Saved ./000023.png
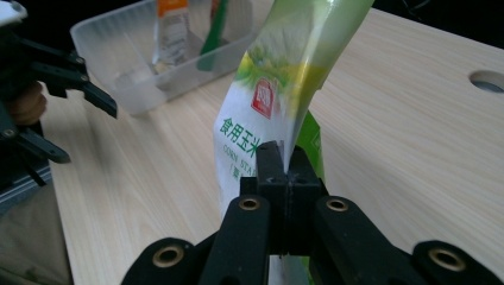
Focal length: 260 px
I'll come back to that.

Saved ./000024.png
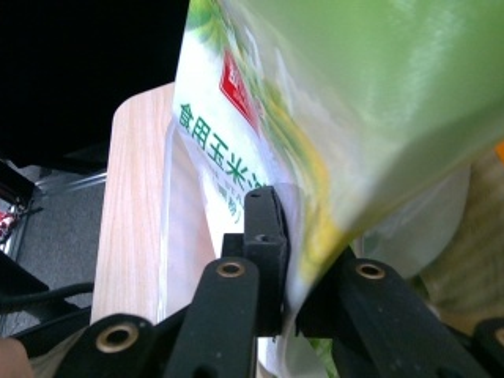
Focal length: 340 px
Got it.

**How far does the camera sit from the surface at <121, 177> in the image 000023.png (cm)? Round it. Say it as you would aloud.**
thirty centimetres

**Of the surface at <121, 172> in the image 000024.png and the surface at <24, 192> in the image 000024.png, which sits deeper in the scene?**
the surface at <24, 192> in the image 000024.png

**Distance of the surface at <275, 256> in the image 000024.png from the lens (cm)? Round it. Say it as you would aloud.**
eight centimetres

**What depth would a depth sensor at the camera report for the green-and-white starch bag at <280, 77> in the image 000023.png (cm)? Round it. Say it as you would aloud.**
ten centimetres

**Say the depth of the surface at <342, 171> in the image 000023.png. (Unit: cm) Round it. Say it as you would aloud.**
twenty-seven centimetres

